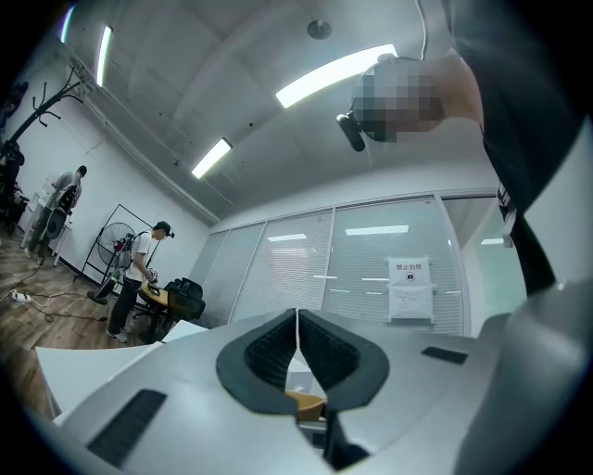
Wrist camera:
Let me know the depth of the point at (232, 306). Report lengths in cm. 178.0 centimeters
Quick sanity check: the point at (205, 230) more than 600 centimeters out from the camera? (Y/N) N
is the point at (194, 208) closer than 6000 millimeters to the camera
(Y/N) Y
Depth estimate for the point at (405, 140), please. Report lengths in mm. 1609 millimeters
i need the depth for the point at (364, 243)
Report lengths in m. 1.270 meters
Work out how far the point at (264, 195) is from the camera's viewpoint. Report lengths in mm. 2977 millimeters
